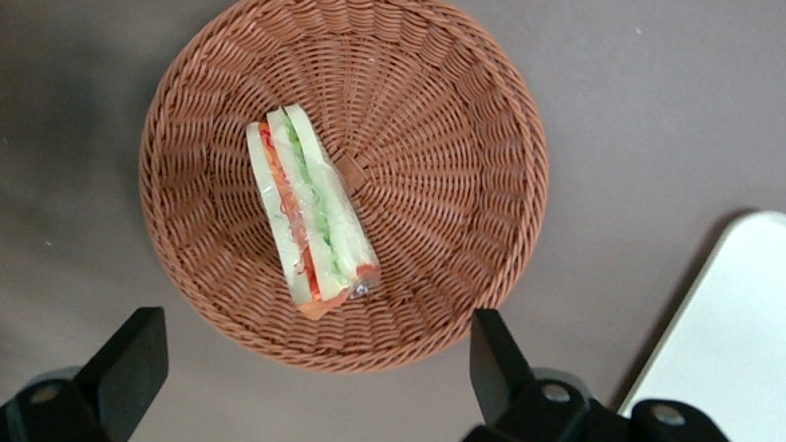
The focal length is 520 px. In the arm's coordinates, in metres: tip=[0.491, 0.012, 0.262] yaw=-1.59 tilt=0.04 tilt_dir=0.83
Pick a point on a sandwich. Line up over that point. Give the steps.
Sandwich: pixel (312, 210)
Going straight down, the gripper lands at: (352, 173)
Gap right in the picture ≈ -0.023 m
Gap up in the picture ≈ -0.010 m
Picture right, in the arm's axes = (cos(yaw), sin(yaw)) = (cos(-1.59), sin(-1.59)) = (-0.019, -1.000)
Picture up, in the arm's axes = (-sin(yaw), cos(yaw)) = (1.000, -0.019)
Move = gap right × picture right + gap up × picture up = -0.023 × (-0.019, -1.000) + (-0.010) × (1.000, -0.019) = (-0.010, 0.023) m
Target = tip + move = (0.491, 0.012) + (-0.010, 0.023) = (0.481, 0.035) m
Length of the move = √((-0.010)² + 0.023²) = 0.025 m
Already lined up (within 0.02 m)? 0.025 ≥ 0.02, so no
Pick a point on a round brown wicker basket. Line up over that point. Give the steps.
Round brown wicker basket: pixel (465, 89)
Going straight down, the gripper lands at: (352, 173)
Gap right in the picture ≈ 0.086 m
Gap up in the picture ≈ 0.065 m
Picture right, in the arm's axes = (cos(yaw), sin(yaw)) = (cos(-1.59), sin(-1.59)) = (-0.019, -1.000)
Picture up, in the arm's axes = (-sin(yaw), cos(yaw)) = (1.000, -0.019)
Move = gap right × picture right + gap up × picture up = 0.086 × (-0.019, -1.000) + 0.065 × (1.000, -0.019) = (0.063, -0.087) m
Target = tip + move = (0.491, 0.012) + (0.063, -0.087) = (0.554, -0.075) m
Length of the move = √(0.063² + (-0.087)²) = 0.107 m
Already lined up (within 0.02 m)? 0.107 ≥ 0.02, so no
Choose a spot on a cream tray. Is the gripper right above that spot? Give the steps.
Cream tray: pixel (733, 330)
Going straight down, the gripper lands at: (352, 173)
Gap right in the picture ≈ 0.320 m
Gap up in the picture ≈ -0.140 m
Picture right, in the arm's axes = (cos(yaw), sin(yaw)) = (cos(-1.59), sin(-1.59)) = (-0.019, -1.000)
Picture up, in the arm's axes = (-sin(yaw), cos(yaw)) = (1.000, -0.019)
Move = gap right × picture right + gap up × picture up = 0.320 × (-0.019, -1.000) + (-0.140) × (1.000, -0.019) = (-0.146, -0.317) m
Target = tip + move = (0.491, 0.012) + (-0.146, -0.317) = (0.345, -0.305) m
Length of the move = √((-0.146)² + (-0.317)²) = 0.349 m
Lined up (within 0.02 m)? 0.349 ≥ 0.02, so no
